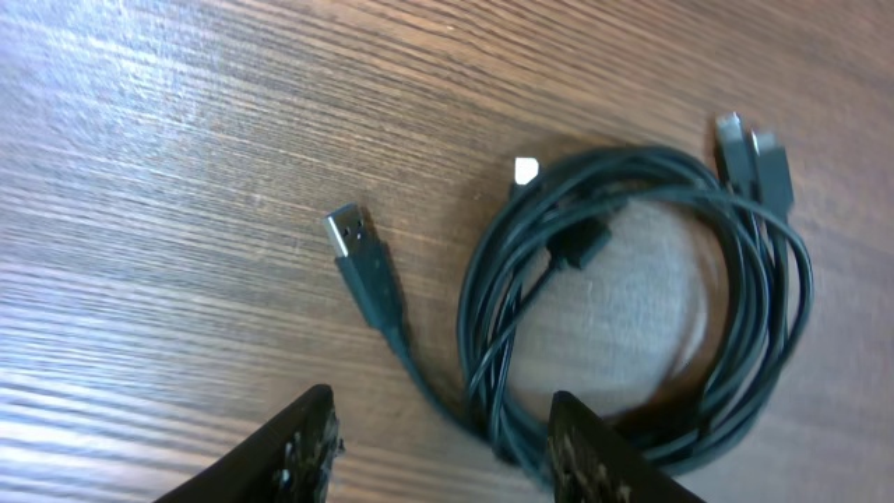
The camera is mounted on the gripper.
I need the width of the dark USB plug at 361,252. [inches] 0.6 inches
Could you tell me how long the dark USB plug at 361,252 is in the real world, in inches? 1.6 inches
